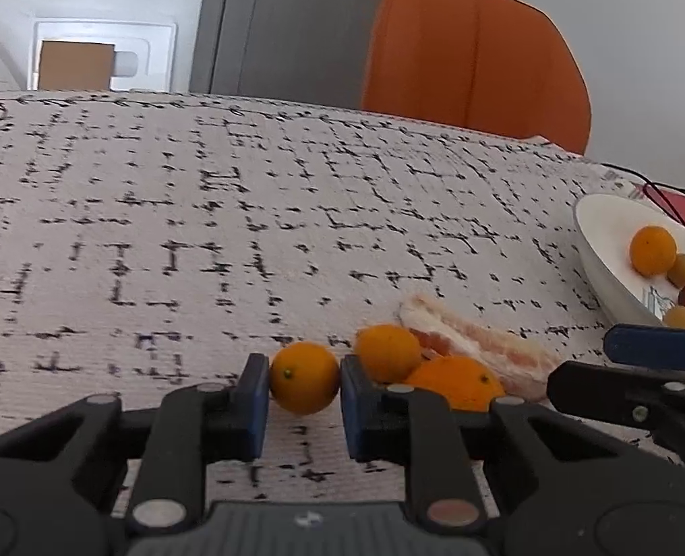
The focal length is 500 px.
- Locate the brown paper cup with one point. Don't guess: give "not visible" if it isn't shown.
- not visible
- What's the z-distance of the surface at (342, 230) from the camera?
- 27.6 cm
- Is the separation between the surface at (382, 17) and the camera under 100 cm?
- yes
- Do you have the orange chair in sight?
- yes
